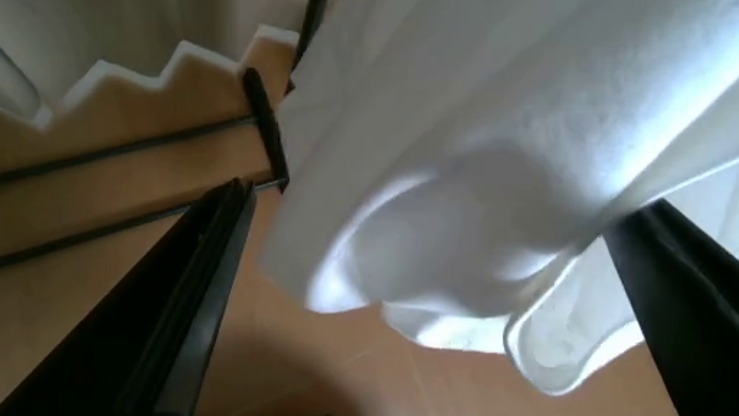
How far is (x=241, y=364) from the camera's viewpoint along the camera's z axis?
1039mm

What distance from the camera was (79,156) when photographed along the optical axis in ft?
3.428

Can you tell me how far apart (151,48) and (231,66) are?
223mm

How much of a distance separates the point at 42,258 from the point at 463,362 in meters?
0.970

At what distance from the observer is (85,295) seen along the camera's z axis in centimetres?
99.0

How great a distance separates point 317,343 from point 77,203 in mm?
603

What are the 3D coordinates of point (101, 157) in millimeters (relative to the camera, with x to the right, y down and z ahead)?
(-592, -111, 1061)

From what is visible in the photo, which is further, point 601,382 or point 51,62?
point 601,382

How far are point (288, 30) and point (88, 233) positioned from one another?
0.678 metres

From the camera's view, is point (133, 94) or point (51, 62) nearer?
point (51, 62)

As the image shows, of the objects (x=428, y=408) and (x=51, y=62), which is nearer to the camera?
(x=51, y=62)

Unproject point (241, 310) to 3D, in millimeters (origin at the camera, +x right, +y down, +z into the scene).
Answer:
(-286, 229, 1063)

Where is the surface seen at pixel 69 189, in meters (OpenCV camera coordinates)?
(-0.641, -0.040, 1.029)

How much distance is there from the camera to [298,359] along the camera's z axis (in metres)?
1.077

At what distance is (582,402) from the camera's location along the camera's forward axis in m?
1.250

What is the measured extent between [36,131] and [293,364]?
2.476 ft

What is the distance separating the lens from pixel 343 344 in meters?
1.112

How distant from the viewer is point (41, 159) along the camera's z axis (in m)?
1.027

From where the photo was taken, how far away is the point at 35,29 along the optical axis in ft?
2.745

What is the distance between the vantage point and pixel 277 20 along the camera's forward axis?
119.5cm

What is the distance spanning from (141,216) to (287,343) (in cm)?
42.6
